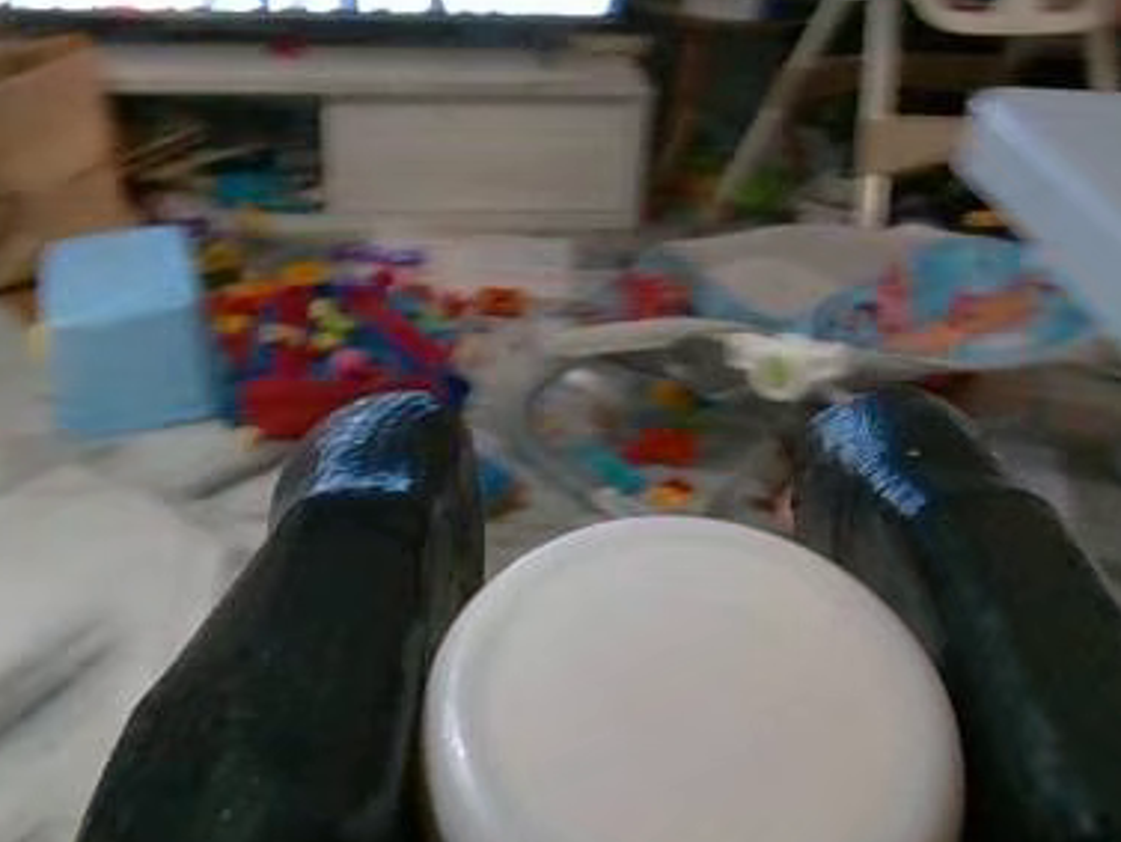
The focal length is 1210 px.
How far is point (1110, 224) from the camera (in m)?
0.537
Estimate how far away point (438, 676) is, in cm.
6.6
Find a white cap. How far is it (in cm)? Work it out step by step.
Position in the image: (691, 751)
Opposite edges: (429, 806), (961, 806)
Span in pixels = 961 - 429 = 532 px
Real span ≈ 2.7 cm
Distance from the camera = focal length · real span / span in pixels = 1210 · 2.7 / 532 = 6.1 cm
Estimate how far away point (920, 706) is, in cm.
6.5
